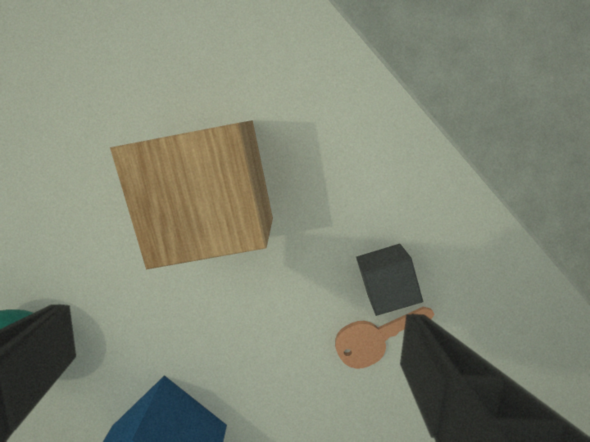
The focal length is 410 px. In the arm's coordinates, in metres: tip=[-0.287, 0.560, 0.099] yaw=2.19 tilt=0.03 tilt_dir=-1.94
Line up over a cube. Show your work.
Cube: at (196, 194)
Going straight down, the gripper lands at: (265, 233)
Error right in the image ≈ -0.021 m
Error up in the image ≈ 0.026 m
Image right, in the arm's axes = (cos(yaw), sin(yaw)) = (cos(2.19), sin(2.19)) = (-0.580, 0.814)
Image up, in the arm's axes = (-sin(yaw), cos(yaw)) = (-0.814, -0.580)
Move = error right · image right + error up · image up = -0.021 · (-0.580, 0.814) + 0.026 · (-0.814, -0.580) = (-0.009, -0.032) m
Goal = tip + move = (-0.287, 0.560) + (-0.009, -0.032) = (-0.296, 0.528) m
Distance to move = √((-0.009)² + (-0.032)²) = 0.033 m
Lined up to begin with (within 0.02 m)? 0.033 ≥ 0.02, so no
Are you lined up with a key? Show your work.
Key: at (369, 340)
Going straight down, the gripper lands at: (265, 233)
Error right in the image ≈ 0.051 m
Error up in the image ≈ -0.050 m
Image right, in the arm's axes = (cos(yaw), sin(yaw)) = (cos(2.19), sin(2.19)) = (-0.580, 0.814)
Image up, in the arm's axes = (-sin(yaw), cos(yaw)) = (-0.814, -0.580)
Move = error right · image right + error up · image up = 0.051 · (-0.580, 0.814) + (-0.050) · (-0.814, -0.580) = (0.011, 0.071) m
Goal = tip + move = (-0.287, 0.560) + (0.011, 0.071) = (-0.276, 0.631) m
Distance to move = √(0.011² + 0.071²) = 0.072 m
Lined up (within 0.02 m)? 0.072 ≥ 0.02, so no
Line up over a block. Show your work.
Block: at (389, 279)
Going straight down, the gripper lands at: (265, 233)
Error right in the image ≈ 0.053 m
Error up in the image ≈ -0.011 m
Image right, in the arm's axes = (cos(yaw), sin(yaw)) = (cos(2.19), sin(2.19)) = (-0.580, 0.814)
Image up, in the arm's axes = (-sin(yaw), cos(yaw)) = (-0.814, -0.580)
Move = error right · image right + error up · image up = 0.053 · (-0.580, 0.814) + (-0.011) · (-0.814, -0.580) = (-0.022, 0.050) m
Goal = tip + move = (-0.287, 0.560) + (-0.022, 0.050) = (-0.309, 0.610) m
Distance to move = √((-0.022)² + 0.050²) = 0.055 m
Lined up to begin with (within 0.02 m)? 0.055 ≥ 0.02, so no
